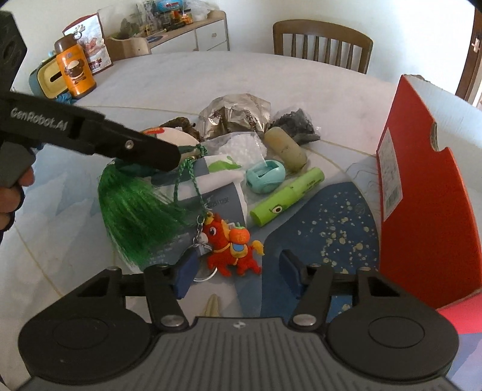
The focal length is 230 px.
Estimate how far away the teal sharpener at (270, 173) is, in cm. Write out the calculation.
Physical size ≈ 3.8 cm
Edge pixels: (249, 187), (283, 166)
Size in the image = √((283 − 249)² + (187 − 166)²) = 40 px
Distance = focal length × physical size / size in the image = 230 × 3.8 / 40 = 21.9 cm
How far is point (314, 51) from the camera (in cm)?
84.6
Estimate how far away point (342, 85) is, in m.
0.346
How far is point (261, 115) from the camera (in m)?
0.243
